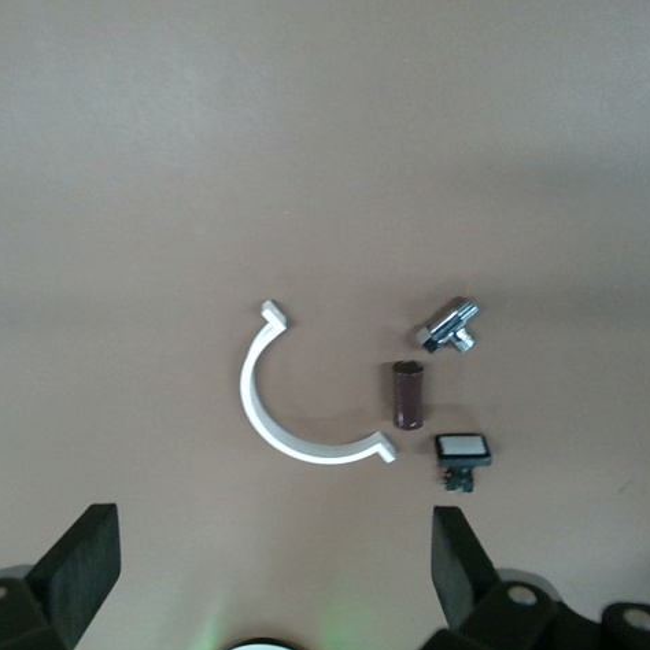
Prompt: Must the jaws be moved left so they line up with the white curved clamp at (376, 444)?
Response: no

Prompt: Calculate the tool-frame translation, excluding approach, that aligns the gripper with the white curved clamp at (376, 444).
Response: right: 0.076 metres, then down: 0.077 metres

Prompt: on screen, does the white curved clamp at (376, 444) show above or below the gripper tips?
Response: above

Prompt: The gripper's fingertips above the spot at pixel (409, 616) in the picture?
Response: yes

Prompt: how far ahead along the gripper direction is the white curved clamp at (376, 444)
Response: roughly 0.353 metres

